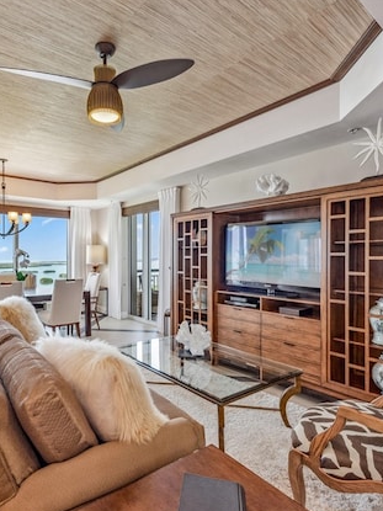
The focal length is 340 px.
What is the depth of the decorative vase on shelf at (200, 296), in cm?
423.0
